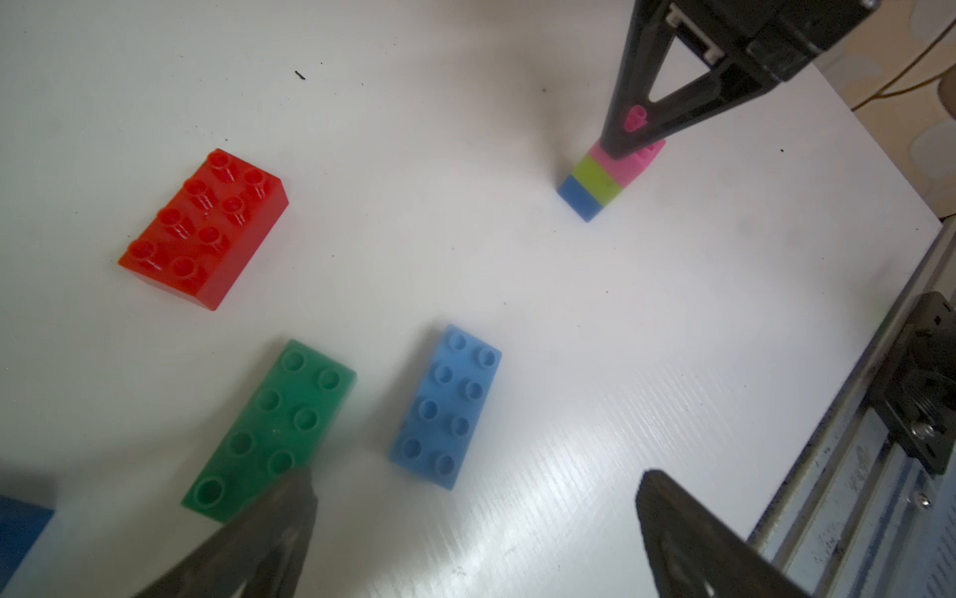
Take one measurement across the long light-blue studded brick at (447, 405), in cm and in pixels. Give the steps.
Physical size ≈ 3.1 cm
Edges: (416, 393), (478, 418)
Size in the image = sqrt((478 - 416)^2 + (418 - 393)^2) = 67 px
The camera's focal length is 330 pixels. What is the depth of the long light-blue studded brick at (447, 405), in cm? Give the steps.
Distance = focal length * physical size / size in the image = 330 * 3.1 / 67 = 15.3 cm
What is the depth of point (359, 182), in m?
0.194
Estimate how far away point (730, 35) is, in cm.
12.2
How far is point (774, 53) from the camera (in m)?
0.116
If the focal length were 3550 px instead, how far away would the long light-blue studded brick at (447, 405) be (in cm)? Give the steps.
Distance = focal length * physical size / size in the image = 3550 * 3.1 / 67 = 164.3 cm
